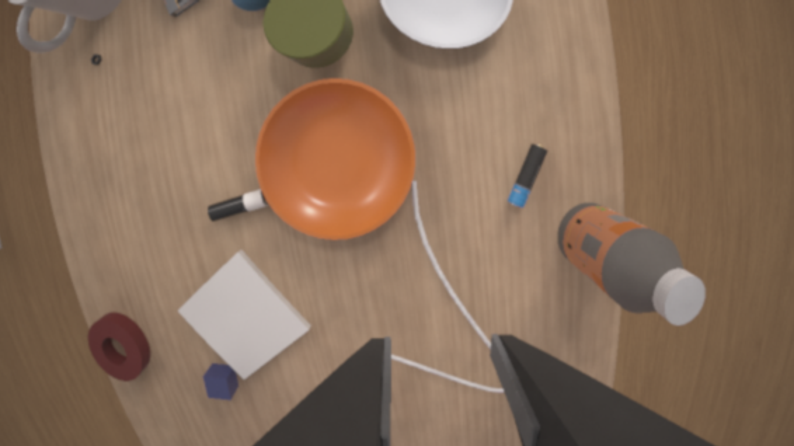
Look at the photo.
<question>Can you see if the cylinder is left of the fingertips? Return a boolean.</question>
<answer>True</answer>
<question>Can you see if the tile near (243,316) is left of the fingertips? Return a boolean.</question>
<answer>True</answer>
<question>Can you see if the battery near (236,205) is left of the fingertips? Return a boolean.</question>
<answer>True</answer>
